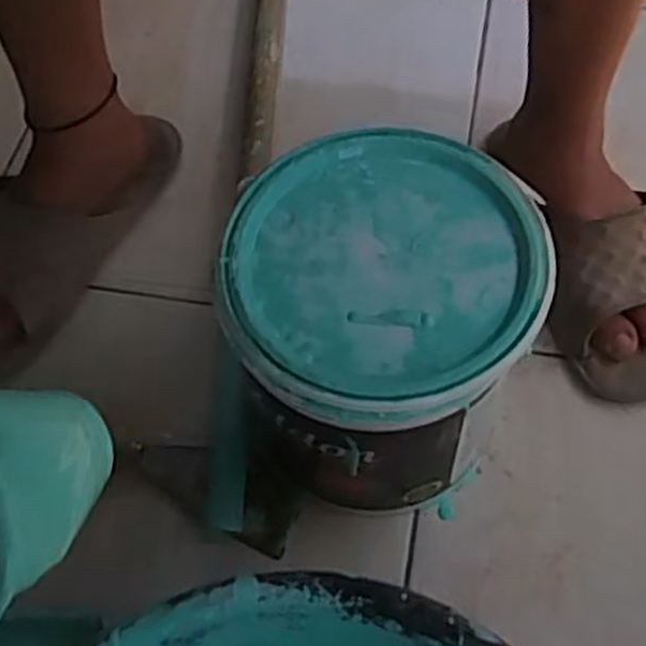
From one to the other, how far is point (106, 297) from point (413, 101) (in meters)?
0.334

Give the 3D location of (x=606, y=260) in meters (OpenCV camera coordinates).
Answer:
(0.208, -0.046, 0.611)

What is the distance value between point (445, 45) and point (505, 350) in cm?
46.3

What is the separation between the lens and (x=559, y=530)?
0.579 meters

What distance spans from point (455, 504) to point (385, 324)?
200mm

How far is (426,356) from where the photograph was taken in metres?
0.430

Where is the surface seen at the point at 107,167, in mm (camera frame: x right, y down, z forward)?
(-170, -123, 673)

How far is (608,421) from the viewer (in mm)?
607

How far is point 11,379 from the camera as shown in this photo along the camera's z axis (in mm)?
631

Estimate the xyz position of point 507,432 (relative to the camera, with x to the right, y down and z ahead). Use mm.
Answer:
(132, 78, 608)

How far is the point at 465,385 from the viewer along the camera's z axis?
42.6 cm

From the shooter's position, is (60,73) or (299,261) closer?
(299,261)

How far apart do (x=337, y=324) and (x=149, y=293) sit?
27.7 cm

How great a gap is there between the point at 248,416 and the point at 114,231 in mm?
204

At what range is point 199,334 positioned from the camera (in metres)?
0.651

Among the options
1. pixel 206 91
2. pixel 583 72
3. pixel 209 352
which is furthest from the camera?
pixel 206 91

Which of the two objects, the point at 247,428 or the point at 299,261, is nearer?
the point at 299,261

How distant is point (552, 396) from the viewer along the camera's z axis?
2.016 feet

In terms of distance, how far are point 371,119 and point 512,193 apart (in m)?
0.345

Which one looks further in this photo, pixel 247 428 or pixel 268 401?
pixel 247 428

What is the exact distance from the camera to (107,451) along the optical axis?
32.9 centimetres

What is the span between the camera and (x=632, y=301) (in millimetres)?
607

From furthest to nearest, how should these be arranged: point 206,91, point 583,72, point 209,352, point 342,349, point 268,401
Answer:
1. point 206,91
2. point 209,352
3. point 583,72
4. point 268,401
5. point 342,349
